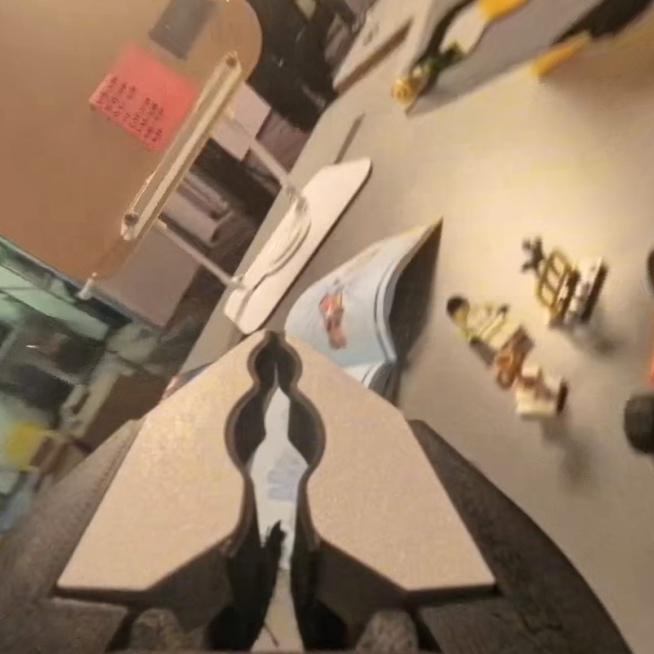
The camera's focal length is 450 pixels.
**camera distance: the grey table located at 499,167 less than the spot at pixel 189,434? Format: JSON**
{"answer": false}

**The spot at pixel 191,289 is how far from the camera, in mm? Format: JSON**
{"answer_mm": 4169}

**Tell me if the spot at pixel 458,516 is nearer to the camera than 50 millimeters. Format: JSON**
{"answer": false}

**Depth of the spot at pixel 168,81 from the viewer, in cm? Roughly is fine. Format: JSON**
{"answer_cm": 48}

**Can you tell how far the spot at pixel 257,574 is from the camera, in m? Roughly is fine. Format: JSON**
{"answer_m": 0.25}

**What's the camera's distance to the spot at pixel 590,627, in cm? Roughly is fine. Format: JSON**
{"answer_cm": 6}

